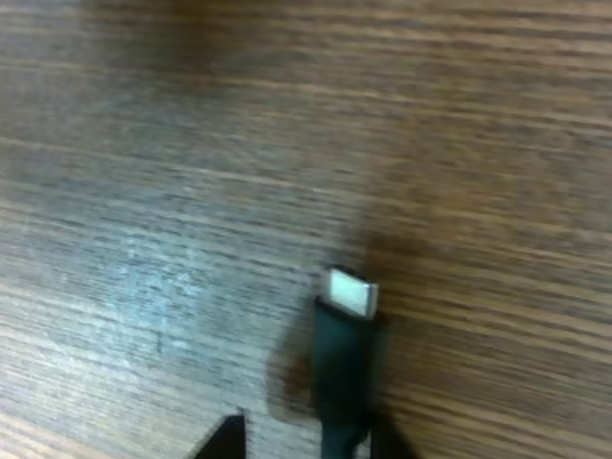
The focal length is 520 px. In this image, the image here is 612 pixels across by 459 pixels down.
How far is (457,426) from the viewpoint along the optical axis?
0.089 metres

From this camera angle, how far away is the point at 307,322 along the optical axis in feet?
0.303

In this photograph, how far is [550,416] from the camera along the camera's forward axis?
0.083 meters

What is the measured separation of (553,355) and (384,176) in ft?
0.125

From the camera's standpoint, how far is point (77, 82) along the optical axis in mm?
92

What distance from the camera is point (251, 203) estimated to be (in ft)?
0.289

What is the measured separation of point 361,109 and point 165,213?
1.62 inches

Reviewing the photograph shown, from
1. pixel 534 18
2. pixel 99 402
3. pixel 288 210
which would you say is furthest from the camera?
pixel 99 402

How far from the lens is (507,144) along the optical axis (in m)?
0.071

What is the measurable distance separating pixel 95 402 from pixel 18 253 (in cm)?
3.9

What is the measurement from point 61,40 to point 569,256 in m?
0.089

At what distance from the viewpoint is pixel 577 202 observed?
0.071 m

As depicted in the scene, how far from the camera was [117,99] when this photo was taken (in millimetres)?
90

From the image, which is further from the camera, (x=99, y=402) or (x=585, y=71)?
(x=99, y=402)

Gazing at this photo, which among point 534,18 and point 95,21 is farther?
point 95,21

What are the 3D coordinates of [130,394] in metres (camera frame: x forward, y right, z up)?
(0.116, -0.040, -0.037)

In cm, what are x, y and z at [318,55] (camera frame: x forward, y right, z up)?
(7.6, 0.2, 2.5)

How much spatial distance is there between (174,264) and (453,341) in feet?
0.171

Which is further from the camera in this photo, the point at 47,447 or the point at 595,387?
the point at 47,447

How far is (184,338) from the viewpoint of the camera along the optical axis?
104mm

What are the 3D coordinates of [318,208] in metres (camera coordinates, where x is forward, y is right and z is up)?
(0.084, 0.002, 0.003)

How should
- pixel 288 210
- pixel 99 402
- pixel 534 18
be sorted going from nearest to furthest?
1. pixel 534 18
2. pixel 288 210
3. pixel 99 402
